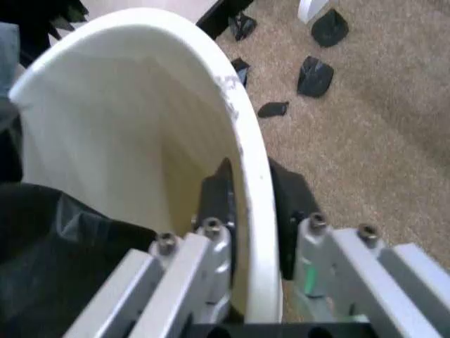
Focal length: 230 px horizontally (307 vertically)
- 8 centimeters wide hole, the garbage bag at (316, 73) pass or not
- Yes
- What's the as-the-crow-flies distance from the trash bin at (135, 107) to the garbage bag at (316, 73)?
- 33.3 centimeters
